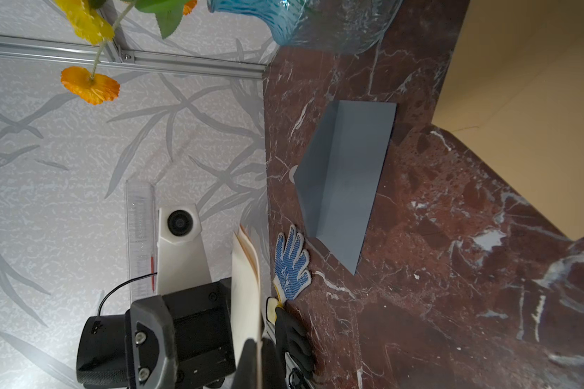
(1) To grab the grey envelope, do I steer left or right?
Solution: right
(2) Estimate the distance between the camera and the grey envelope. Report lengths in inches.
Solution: 14.9
